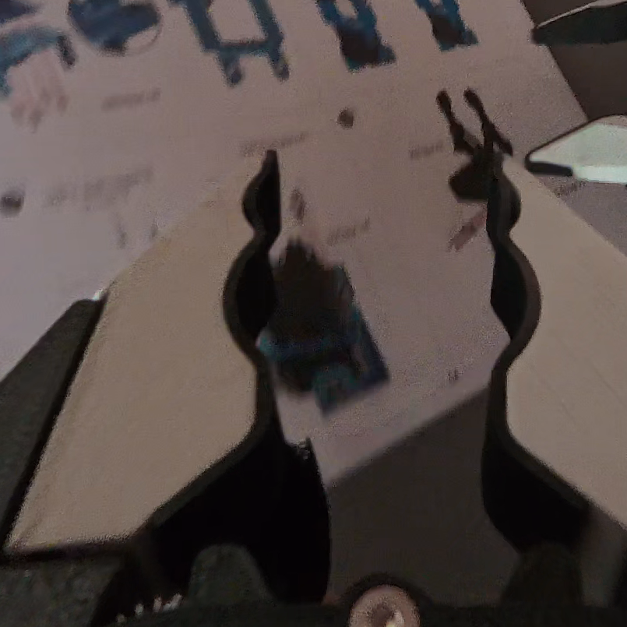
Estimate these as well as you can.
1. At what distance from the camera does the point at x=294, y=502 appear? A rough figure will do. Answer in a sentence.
The z-distance from the camera to the point at x=294, y=502 is 17 centimeters.
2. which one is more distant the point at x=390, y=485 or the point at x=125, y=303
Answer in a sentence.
Of the point at x=390, y=485 and the point at x=125, y=303, the more remote from the camera is the point at x=390, y=485.
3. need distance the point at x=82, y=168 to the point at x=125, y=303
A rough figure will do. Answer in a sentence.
Measured in 3D, the distance from the point at x=82, y=168 to the point at x=125, y=303 is 9 centimeters.
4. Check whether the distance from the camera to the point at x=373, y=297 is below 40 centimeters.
yep
